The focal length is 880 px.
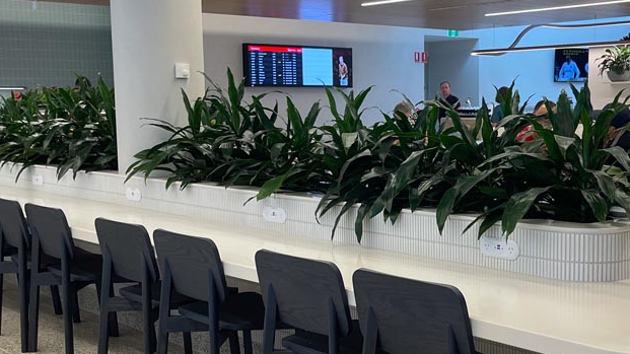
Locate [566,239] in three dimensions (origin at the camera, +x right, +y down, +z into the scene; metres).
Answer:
(0.83, 0.21, 2.84)

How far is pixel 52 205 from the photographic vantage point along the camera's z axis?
5.46 metres

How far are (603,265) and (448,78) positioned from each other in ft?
59.4

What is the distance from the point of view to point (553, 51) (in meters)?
19.2

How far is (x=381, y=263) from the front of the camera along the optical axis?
3.22 meters

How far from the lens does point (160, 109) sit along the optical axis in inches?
223

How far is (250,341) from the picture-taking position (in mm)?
3949

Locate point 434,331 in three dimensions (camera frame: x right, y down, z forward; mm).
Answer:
(329, 425, 2381)

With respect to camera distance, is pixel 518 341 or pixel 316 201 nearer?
pixel 518 341

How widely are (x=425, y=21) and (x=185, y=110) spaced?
930 cm

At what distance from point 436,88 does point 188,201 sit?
1648 centimetres

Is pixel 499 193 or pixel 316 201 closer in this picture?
pixel 499 193

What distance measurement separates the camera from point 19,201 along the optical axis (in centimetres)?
563

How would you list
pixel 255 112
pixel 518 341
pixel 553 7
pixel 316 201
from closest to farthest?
1. pixel 518 341
2. pixel 316 201
3. pixel 255 112
4. pixel 553 7

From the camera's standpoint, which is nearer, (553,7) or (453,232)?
(453,232)

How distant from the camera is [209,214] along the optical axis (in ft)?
15.2

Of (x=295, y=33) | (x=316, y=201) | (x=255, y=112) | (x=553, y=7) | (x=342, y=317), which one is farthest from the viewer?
(x=295, y=33)

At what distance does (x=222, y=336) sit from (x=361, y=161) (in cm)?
95

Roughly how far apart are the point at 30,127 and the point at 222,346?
310 cm

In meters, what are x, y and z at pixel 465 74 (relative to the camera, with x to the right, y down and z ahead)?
(3.52, -2.40, 20.37)

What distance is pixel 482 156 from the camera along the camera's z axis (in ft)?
10.8

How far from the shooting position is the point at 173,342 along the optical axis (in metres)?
4.85

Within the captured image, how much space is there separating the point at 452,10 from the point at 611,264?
33.5 feet
